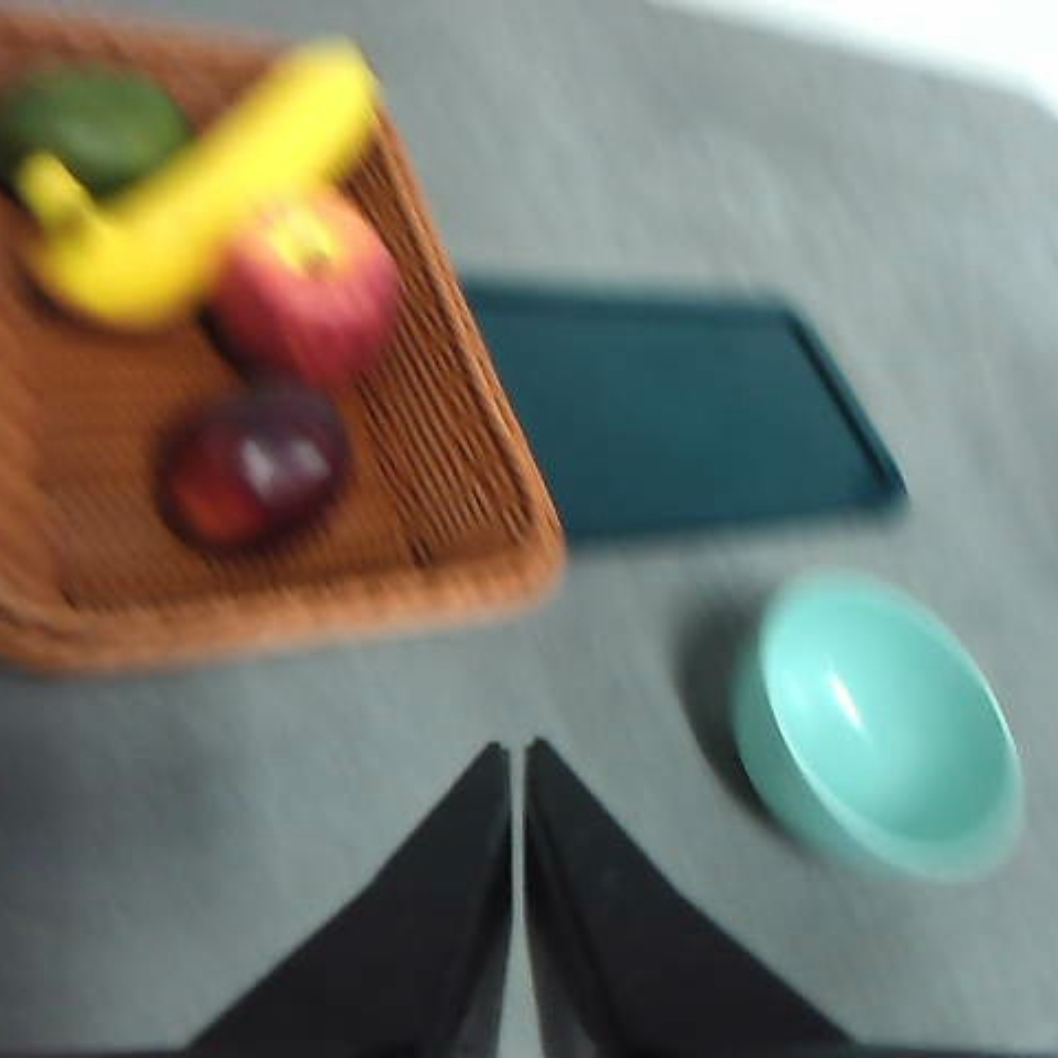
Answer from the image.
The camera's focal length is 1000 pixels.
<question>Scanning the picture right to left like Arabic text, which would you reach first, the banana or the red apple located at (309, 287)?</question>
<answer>the red apple</answer>
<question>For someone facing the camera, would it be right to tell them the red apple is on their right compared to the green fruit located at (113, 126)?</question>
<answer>no</answer>
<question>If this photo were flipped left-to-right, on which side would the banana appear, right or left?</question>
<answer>right</answer>
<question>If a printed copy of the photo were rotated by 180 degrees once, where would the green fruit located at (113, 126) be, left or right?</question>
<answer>right</answer>
